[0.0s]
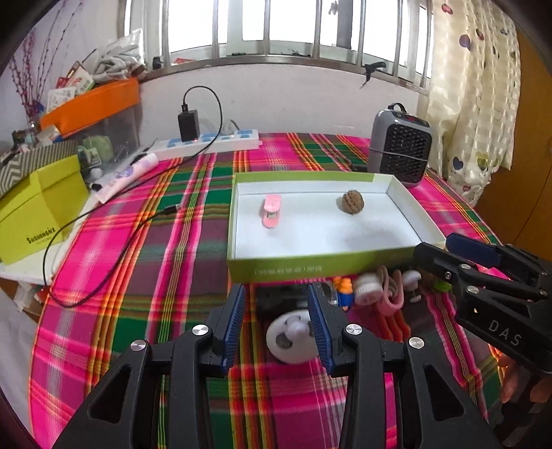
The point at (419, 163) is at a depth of 28.6 centimeters.
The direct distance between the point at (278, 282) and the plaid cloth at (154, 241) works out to 15.5 centimeters.
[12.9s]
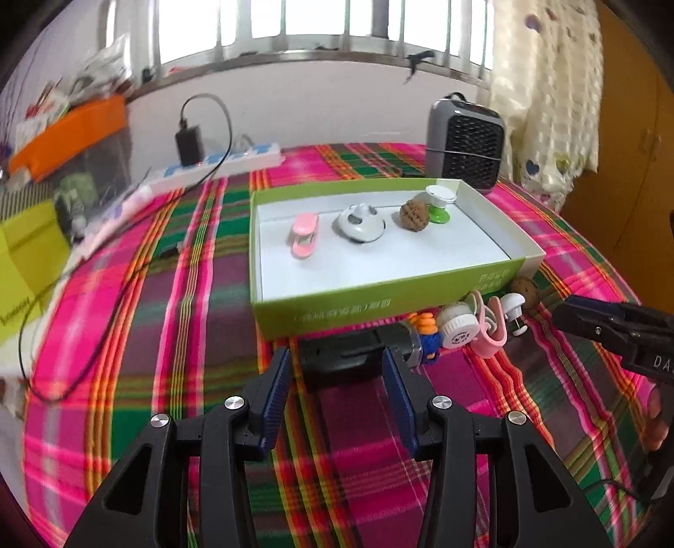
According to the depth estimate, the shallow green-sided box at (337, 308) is 14.6 centimeters from the camera.
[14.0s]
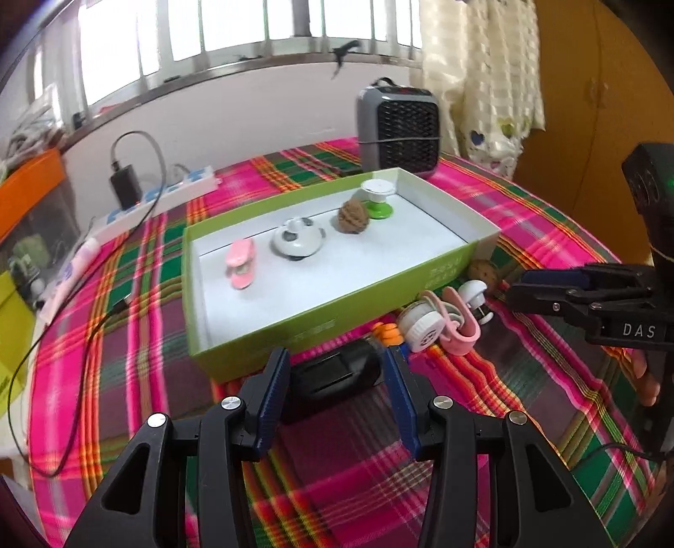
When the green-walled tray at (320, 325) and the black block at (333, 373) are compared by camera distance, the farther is the green-walled tray.
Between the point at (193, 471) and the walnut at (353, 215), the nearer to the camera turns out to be the point at (193, 471).
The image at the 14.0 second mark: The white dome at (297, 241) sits 20.8 centimeters from the camera.
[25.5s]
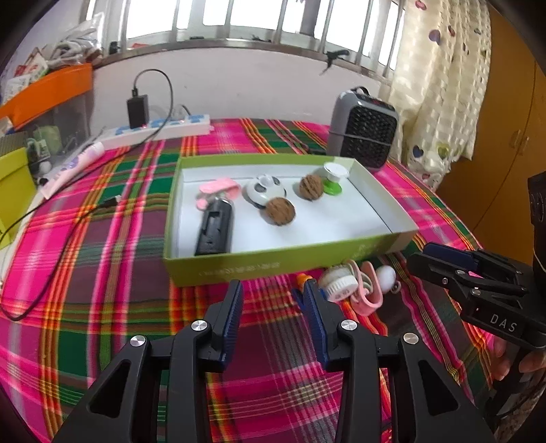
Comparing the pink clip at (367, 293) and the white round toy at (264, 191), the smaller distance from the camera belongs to the pink clip.
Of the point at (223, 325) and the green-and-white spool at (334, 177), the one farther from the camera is the green-and-white spool at (334, 177).
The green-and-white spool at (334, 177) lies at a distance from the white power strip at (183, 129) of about 29.2 centimeters.
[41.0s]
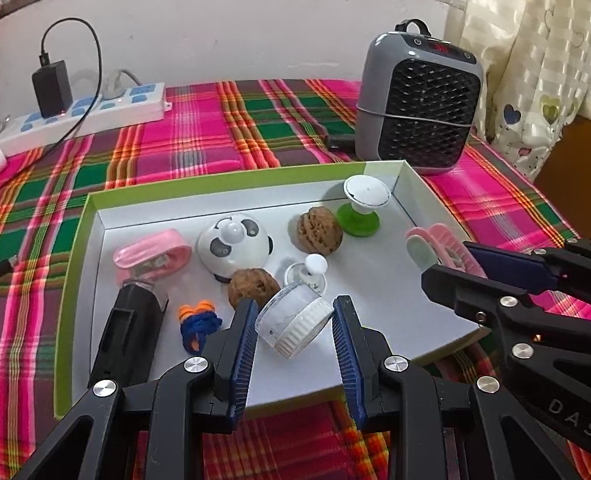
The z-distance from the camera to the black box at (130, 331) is 12.8 centimeters.
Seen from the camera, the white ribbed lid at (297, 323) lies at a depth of 10.2 centimeters.
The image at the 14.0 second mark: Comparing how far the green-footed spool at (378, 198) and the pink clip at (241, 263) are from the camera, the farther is the green-footed spool.
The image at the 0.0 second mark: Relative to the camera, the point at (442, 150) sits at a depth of 55.6 centimeters.
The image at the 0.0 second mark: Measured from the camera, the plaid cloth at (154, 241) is 22.4 centimeters away.
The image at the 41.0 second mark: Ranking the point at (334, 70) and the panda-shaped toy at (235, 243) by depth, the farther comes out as the point at (334, 70).
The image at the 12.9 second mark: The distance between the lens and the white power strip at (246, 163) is 35.7 centimeters.
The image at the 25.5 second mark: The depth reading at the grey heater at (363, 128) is 27.0 centimeters.
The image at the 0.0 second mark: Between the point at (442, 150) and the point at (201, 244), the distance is 83.3 centimeters.
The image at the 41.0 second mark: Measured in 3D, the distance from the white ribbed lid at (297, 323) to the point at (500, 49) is 72.3 centimeters.
